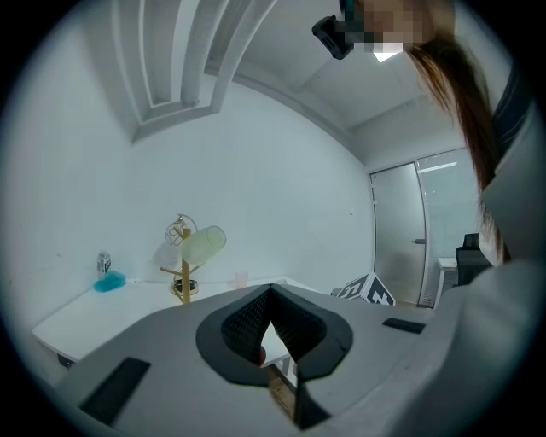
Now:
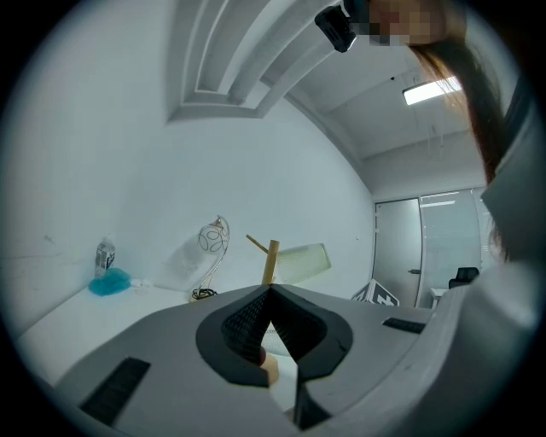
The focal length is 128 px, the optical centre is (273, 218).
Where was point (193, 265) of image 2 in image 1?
[173, 259]
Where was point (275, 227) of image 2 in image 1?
[245, 215]
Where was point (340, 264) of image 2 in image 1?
[332, 241]
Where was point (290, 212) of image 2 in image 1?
[261, 197]
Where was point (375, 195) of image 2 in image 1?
[369, 166]
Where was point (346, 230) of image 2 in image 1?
[335, 206]
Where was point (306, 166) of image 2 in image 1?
[275, 147]
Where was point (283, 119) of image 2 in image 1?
[243, 107]
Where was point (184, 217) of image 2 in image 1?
[159, 220]
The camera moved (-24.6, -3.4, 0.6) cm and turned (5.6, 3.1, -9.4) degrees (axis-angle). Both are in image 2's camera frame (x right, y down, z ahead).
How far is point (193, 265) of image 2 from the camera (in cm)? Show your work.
Match in image 1: (173, 259)
Lens distortion: too large to triangulate
Estimated depth ≈ 55.4 cm
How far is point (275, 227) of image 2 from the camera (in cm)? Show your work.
Match in image 1: (245, 215)
Lens distortion: small
Corrected for the turn = (245, 215) rotated by (-5.6, -3.1, 9.4) degrees = (238, 222)
Parallax in x = 238 - 275 = -37 px
Pixels from centre = 238 - 273 = -35 px
Depth = (focal length · move right - pixels from centre · move ahead) / parallax = (128 · (-24.6) - (-35) · 0.6) / (-37) = (-3148.8 - (-21)) / (-37) = -3127.8 / (-37) = 84.5 cm
